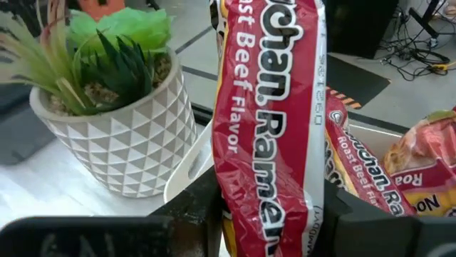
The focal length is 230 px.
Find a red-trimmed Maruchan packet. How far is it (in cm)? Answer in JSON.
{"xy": [355, 170], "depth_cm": 14.7}
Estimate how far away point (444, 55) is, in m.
1.909
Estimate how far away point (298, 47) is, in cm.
6.6
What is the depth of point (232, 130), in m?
0.067
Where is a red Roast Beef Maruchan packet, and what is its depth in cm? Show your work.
Location: (268, 128)
Opposite edges: (212, 128), (323, 128)
Apparent span = 323 - 212 = 111 px
Actual span ≈ 3.2 cm
Distance = focal length * actual span / apparent span = 230 * 3.2 / 111 = 6.6 cm
